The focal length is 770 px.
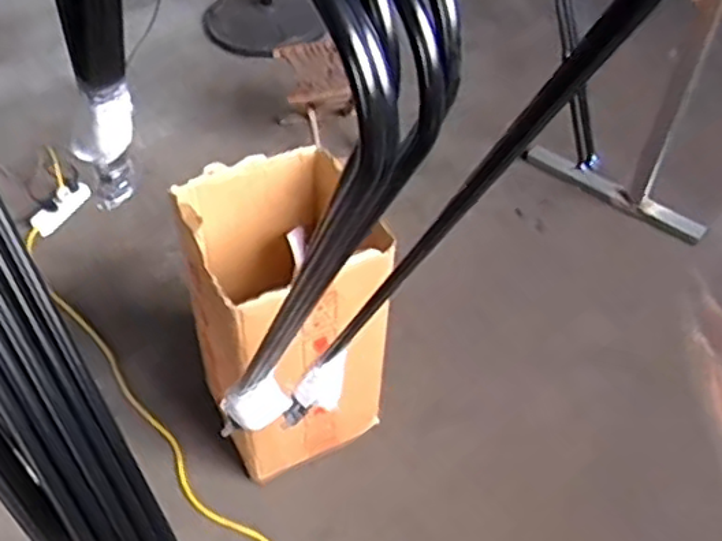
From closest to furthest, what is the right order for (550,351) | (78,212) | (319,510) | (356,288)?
(356,288) < (319,510) < (550,351) < (78,212)

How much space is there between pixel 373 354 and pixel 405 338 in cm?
22.6

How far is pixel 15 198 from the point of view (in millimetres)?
2016

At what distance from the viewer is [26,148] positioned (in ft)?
7.554

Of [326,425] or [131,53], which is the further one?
[131,53]

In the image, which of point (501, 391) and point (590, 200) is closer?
point (501, 391)

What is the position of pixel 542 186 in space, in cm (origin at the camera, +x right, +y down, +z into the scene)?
(50.1, -23.2, 212.6)

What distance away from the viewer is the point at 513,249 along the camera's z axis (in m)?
2.063

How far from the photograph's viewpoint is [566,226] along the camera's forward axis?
6.825 feet

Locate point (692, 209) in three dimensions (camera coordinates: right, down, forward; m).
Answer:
(0.942, -0.173, 2.185)

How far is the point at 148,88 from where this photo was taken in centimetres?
235.8

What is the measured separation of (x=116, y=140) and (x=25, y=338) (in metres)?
0.699

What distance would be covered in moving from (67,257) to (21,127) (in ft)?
1.762

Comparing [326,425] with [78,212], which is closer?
[326,425]

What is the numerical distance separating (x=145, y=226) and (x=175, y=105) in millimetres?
519

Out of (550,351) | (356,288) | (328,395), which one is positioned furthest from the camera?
(550,351)

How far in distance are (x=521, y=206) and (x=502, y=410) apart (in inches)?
24.22

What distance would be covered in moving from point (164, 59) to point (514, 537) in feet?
5.445

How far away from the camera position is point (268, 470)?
1.489 meters

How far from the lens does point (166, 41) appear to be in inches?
88.33

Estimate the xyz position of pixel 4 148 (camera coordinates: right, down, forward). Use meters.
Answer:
(-1.062, -0.365, 2.293)

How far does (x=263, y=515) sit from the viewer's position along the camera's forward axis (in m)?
1.461

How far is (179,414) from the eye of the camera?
1.659m
